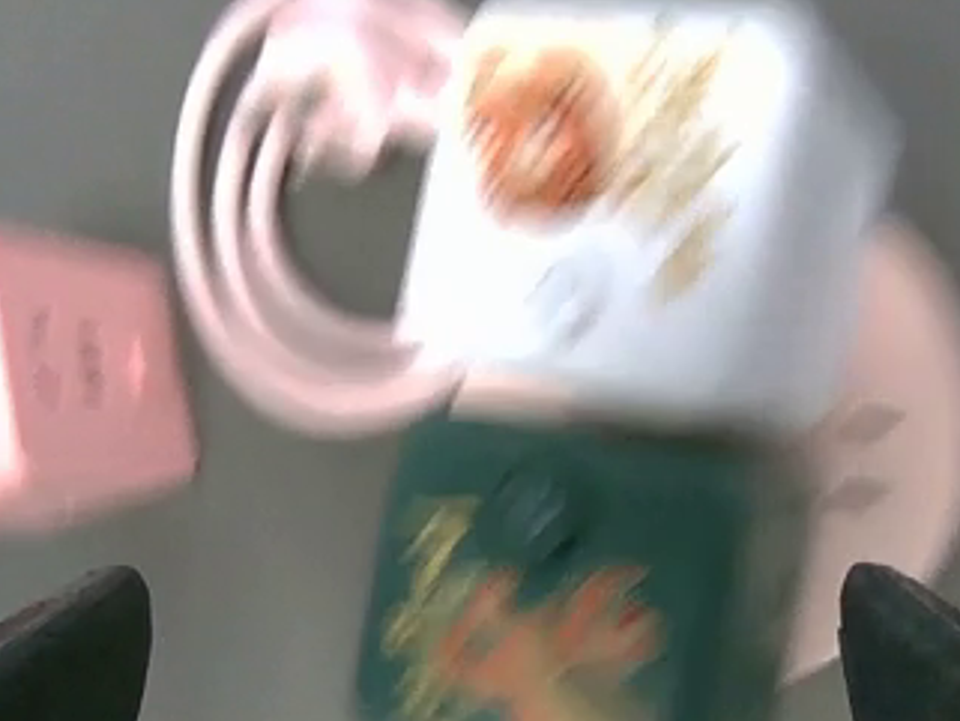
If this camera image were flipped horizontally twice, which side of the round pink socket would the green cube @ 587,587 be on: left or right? Left.
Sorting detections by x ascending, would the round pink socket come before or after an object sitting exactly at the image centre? After.
